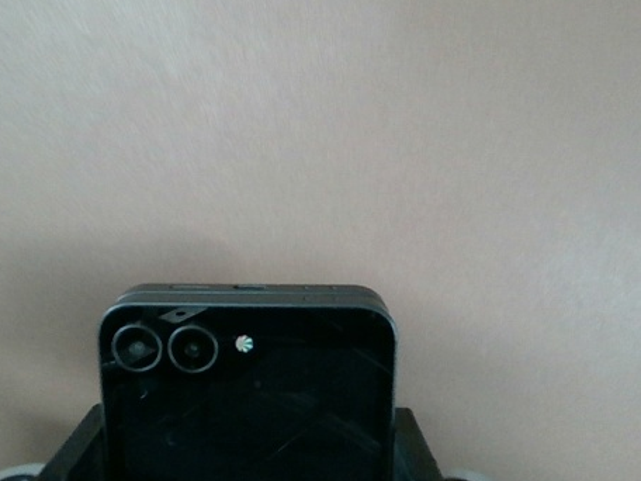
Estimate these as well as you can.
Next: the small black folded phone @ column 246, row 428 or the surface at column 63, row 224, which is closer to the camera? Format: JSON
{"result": "small black folded phone @ column 246, row 428"}
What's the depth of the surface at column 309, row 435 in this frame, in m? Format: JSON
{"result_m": 0.142}
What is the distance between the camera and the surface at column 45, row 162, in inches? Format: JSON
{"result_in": 6.7}
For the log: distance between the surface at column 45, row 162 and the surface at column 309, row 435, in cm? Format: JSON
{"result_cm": 11.8}
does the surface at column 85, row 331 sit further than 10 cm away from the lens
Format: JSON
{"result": true}
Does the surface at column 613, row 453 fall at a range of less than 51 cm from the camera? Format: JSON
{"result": true}
